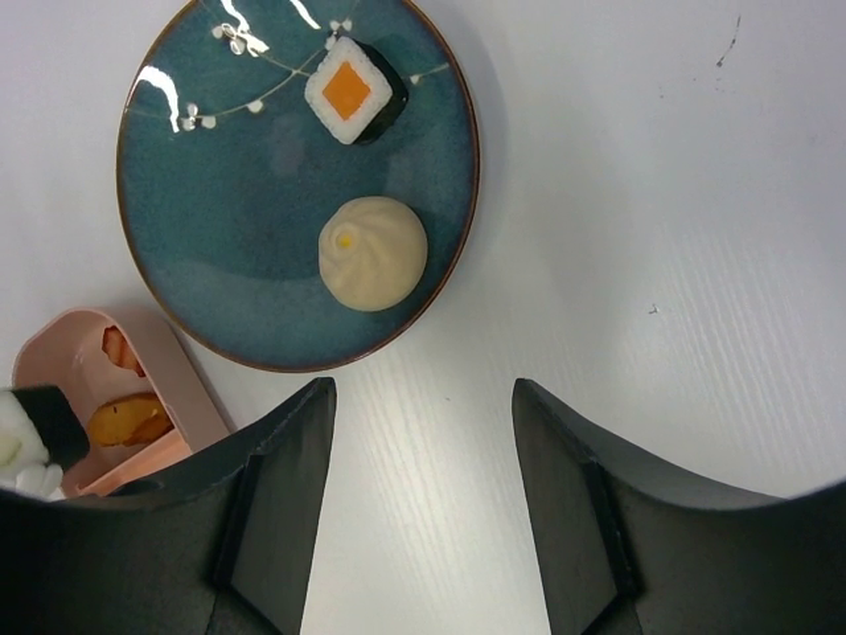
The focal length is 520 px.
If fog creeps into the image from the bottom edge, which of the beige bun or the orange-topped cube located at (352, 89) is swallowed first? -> The beige bun.
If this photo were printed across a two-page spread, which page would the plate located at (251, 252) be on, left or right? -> Left.
